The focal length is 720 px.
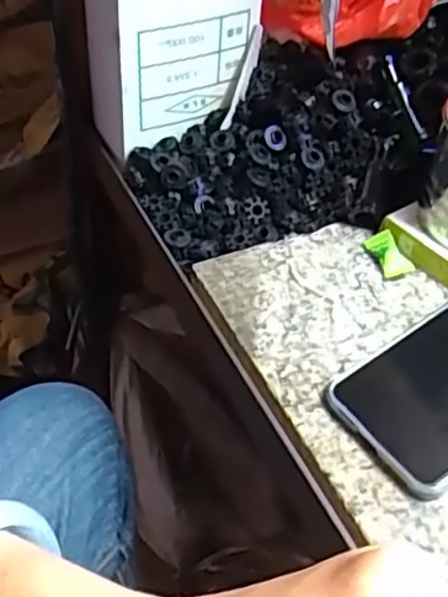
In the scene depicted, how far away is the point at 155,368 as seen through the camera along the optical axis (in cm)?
85.9

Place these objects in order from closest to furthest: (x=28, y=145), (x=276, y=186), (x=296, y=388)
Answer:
(x=296, y=388)
(x=276, y=186)
(x=28, y=145)

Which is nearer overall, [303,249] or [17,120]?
[303,249]

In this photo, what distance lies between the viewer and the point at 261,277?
0.460 metres

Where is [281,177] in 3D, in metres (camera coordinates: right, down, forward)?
(0.042, -0.089, 0.525)

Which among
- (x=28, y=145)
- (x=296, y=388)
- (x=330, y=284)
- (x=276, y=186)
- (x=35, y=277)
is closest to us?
(x=296, y=388)

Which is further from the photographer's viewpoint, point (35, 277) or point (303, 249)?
point (35, 277)

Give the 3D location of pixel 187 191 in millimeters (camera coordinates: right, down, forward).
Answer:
(-26, -78, 517)

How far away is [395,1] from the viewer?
1.720 feet

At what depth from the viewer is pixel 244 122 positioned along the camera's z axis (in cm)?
55.3

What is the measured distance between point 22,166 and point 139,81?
0.606 meters

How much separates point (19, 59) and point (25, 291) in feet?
1.441

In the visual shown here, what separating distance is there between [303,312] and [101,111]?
9.15 inches

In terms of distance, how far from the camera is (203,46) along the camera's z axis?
52.4 cm

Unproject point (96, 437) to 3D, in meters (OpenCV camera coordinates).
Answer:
(-0.091, 0.099, 0.514)

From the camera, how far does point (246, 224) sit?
50.5 cm

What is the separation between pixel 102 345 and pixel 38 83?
17.69 inches

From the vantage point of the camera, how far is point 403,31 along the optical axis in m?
0.543

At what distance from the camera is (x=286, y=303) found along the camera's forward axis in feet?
1.463

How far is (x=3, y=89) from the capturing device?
3.319 feet

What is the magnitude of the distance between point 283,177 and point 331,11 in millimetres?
123

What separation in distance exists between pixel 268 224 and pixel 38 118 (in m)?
0.671

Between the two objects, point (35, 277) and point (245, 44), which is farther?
point (35, 277)
